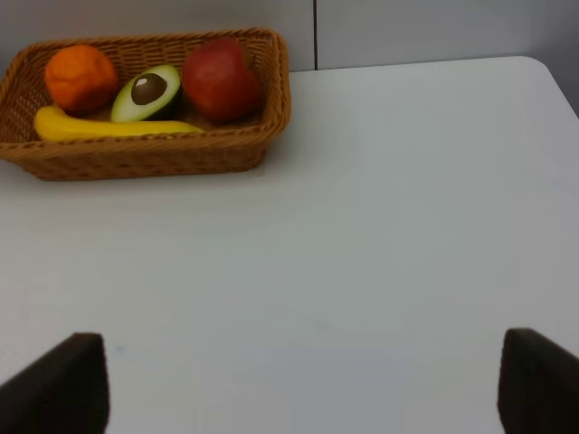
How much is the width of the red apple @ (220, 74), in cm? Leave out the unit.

7.4

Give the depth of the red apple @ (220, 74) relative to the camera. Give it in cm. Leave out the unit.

53.1

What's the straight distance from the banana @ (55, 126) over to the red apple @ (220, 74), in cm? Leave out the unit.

17.1

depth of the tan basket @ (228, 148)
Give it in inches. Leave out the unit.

19.3

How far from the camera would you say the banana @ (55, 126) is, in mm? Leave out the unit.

542

